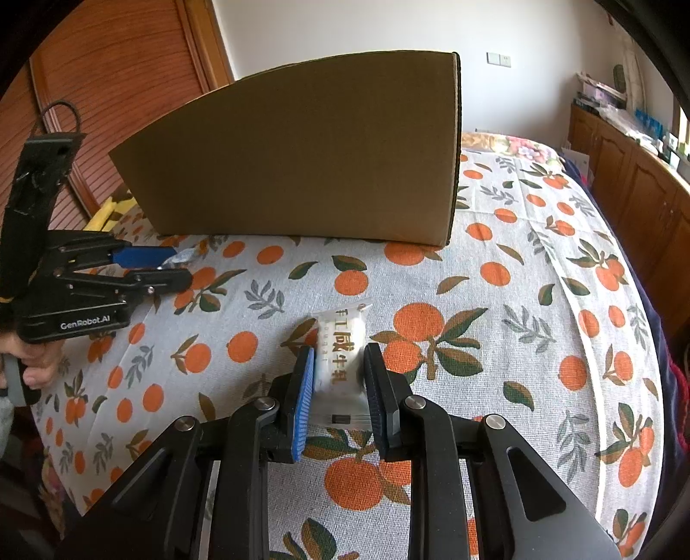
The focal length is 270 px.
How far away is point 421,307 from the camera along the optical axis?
14.1 centimetres

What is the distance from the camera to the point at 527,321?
4.73 inches

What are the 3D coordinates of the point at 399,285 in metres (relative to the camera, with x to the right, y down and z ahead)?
(0.036, 0.000, 0.154)

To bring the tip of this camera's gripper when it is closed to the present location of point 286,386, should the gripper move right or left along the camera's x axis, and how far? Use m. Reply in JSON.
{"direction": "left", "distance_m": 0.019}

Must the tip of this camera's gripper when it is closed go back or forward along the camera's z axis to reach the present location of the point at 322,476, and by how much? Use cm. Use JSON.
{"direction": "back", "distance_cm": 3.6}

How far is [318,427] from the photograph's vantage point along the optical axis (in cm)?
10.9

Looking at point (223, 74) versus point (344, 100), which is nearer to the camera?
point (344, 100)

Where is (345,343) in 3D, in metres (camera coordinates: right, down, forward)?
(0.003, 0.026, 0.118)

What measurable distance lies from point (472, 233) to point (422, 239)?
0.042m

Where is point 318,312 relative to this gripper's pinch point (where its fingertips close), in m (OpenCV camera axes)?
(-0.011, -0.022, 0.008)

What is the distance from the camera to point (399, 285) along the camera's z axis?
154 mm

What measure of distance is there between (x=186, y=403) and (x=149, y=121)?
100.1 cm

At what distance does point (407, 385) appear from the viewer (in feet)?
0.293

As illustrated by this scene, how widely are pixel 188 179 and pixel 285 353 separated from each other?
0.512ft

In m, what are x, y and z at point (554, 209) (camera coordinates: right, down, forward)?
(0.198, -0.069, 0.176)

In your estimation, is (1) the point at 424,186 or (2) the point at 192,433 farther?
(1) the point at 424,186

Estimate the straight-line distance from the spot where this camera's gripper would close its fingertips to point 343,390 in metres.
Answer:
0.027

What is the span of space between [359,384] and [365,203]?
10.6 centimetres

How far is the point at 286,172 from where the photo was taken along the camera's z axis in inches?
6.04

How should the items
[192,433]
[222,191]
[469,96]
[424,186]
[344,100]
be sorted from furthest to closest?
[469,96] → [222,191] → [424,186] → [344,100] → [192,433]

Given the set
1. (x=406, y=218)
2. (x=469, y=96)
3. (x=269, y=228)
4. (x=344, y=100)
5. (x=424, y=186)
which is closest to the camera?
(x=344, y=100)

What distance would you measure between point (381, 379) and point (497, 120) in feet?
6.708

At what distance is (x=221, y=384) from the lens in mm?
130

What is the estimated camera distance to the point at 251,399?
122 mm

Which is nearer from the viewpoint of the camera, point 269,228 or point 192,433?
point 192,433

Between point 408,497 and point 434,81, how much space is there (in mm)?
180

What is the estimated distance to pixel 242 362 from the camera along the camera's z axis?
13.8 cm
